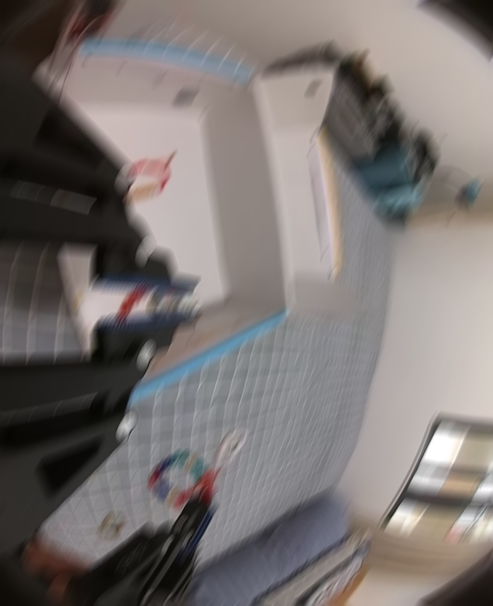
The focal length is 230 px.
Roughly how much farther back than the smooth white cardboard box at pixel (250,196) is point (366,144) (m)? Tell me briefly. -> 0.348 m behind.
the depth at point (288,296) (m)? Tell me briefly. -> 0.287 m, roughly.
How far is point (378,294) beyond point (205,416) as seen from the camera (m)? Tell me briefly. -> 0.572 m farther.
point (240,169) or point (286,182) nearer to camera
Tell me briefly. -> point (240,169)
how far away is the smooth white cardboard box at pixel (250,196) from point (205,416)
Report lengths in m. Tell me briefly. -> approx 0.347 m
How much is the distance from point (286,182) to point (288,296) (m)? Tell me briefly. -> About 0.291 m.
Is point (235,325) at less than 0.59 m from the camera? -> Yes
